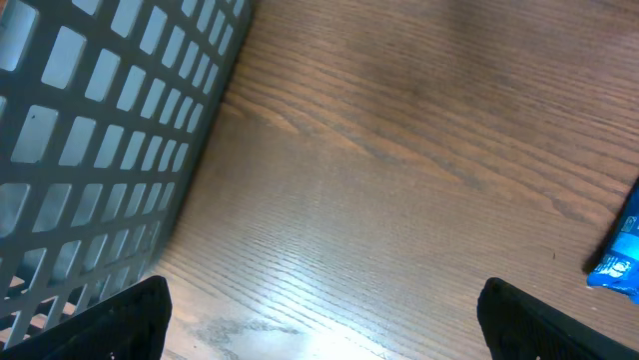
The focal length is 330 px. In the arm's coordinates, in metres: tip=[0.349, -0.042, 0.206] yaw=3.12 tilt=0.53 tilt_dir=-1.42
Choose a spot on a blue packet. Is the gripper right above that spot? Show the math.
Blue packet: at (613, 275)
Where the gripper would land: (343, 230)
Error right in the image ≈ 0.224 m
Error up in the image ≈ -0.031 m
Image right, in the arm's axes = (cos(yaw), sin(yaw)) = (cos(3.12), sin(3.12)) = (-1.000, 0.022)
Image up, in the arm's axes = (-sin(yaw), cos(yaw)) = (-0.022, -1.000)
Move = error right × image right + error up × image up = 0.224 × (-1.000, 0.022) + (-0.031) × (-0.022, -1.000) = (-0.223, 0.036) m
Goal = tip + move = (0.349, -0.042) + (-0.223, 0.036) = (0.126, -0.006) m
Length of the move = √((-0.223)² + 0.036²) = 0.226 m
Lined up (within 0.02 m)? 0.226 ≥ 0.02, so no
